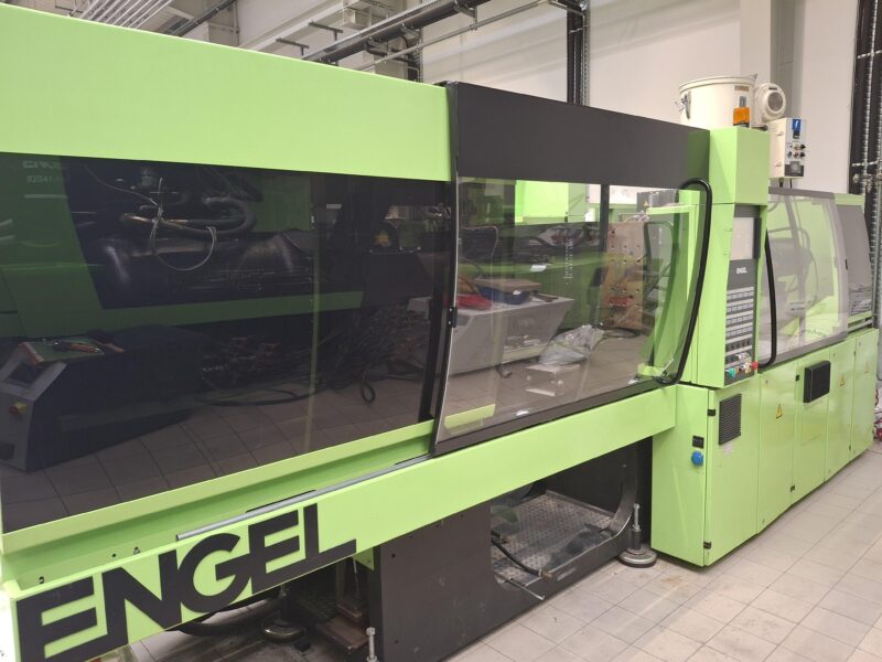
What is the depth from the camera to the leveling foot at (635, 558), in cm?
316.9
